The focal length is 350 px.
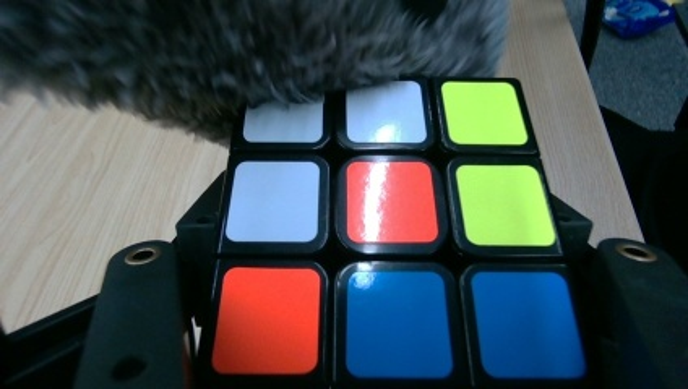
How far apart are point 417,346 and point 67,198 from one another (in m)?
0.290

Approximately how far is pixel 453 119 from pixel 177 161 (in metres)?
0.224

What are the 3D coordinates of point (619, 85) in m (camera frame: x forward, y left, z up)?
(1.070, -0.842, 0.337)

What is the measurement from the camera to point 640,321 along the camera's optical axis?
5.2cm

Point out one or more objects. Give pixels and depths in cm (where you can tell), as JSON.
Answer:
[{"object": "cube", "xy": [393, 235], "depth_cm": 6.9}, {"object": "sock", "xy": [244, 57]}]

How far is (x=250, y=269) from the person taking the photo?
0.067 metres

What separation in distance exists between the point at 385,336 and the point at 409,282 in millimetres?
10

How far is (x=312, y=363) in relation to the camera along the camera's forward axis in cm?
6.0

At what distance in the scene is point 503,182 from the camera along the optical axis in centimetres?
7.5

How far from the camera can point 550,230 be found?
0.228 feet

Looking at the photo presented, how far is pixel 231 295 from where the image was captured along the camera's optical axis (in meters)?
0.065

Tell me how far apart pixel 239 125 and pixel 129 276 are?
0.127 feet

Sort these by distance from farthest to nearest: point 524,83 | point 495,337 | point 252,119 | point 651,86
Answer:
point 651,86 → point 524,83 → point 252,119 → point 495,337

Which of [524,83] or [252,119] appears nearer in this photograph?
[252,119]

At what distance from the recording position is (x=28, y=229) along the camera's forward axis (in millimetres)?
246

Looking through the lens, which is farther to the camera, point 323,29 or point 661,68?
point 661,68

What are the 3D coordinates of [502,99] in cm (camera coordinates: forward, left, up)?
(8.4, -3.8, 2.3)

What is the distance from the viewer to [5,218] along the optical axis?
0.257 meters
